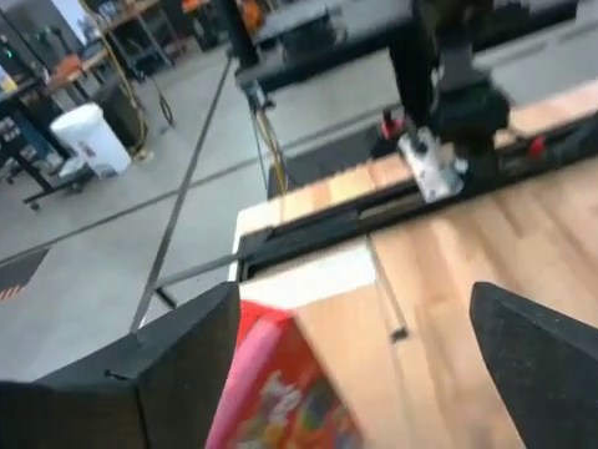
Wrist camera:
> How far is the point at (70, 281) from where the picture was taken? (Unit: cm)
About 268.1 cm
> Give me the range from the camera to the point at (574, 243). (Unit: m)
About 0.427 m
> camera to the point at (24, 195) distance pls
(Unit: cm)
About 444.6 cm
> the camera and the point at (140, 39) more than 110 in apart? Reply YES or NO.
YES
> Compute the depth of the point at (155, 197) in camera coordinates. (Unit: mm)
About 3132 mm
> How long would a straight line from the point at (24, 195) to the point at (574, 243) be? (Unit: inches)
About 203.7 in
